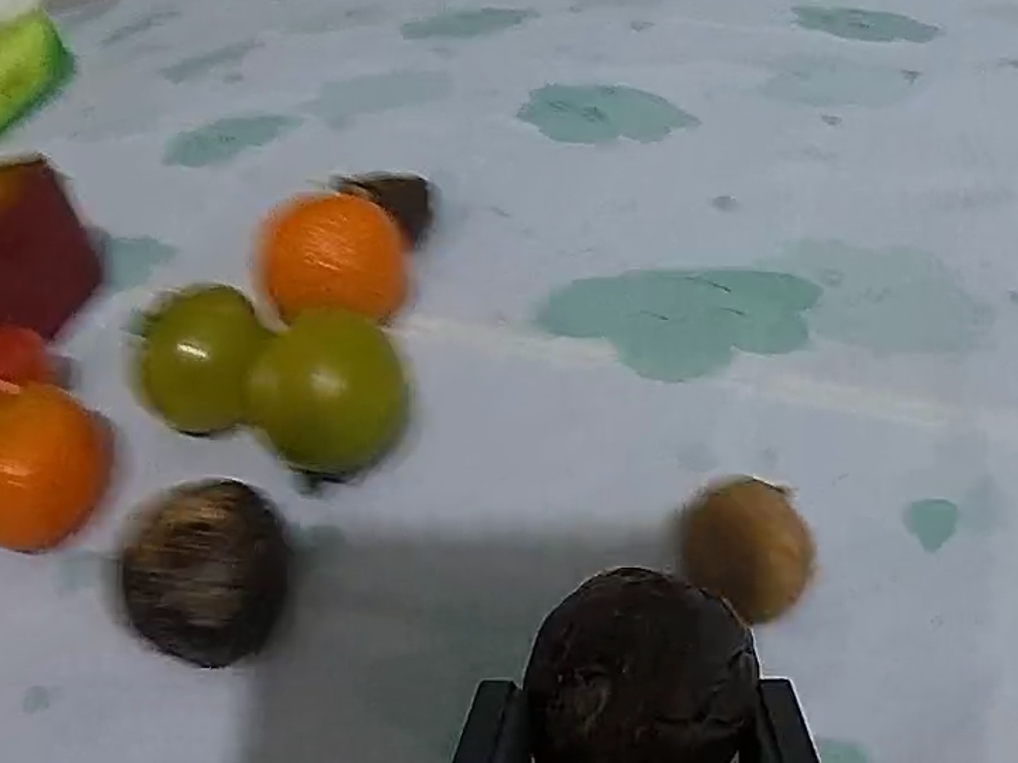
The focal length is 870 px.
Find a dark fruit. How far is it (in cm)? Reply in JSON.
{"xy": [643, 670], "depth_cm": 11.2}
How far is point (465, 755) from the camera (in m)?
0.097
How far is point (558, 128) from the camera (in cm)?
28.7
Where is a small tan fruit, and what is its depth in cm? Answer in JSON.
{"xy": [746, 548], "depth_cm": 14.8}
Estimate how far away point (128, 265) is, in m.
0.265
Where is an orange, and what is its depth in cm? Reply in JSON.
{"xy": [30, 459], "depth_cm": 16.7}
